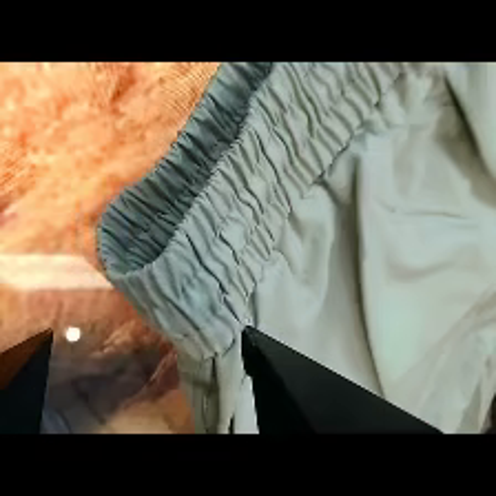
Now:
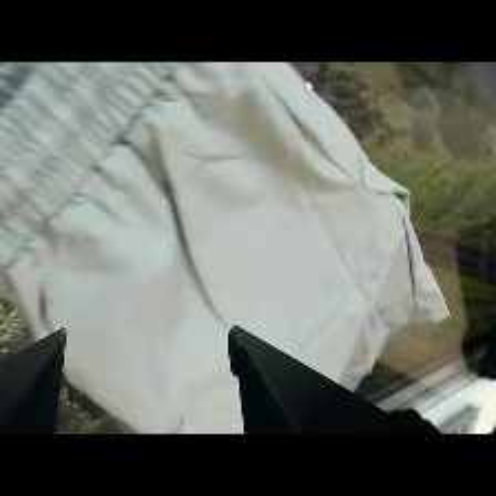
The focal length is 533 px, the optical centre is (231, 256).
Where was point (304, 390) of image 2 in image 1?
on the gripper
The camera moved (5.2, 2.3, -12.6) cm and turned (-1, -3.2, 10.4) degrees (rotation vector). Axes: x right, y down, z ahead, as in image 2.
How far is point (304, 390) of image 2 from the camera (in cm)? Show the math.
In image 1: it moves with the camera, so can't triangulate
Estimated depth: about 11.8 cm
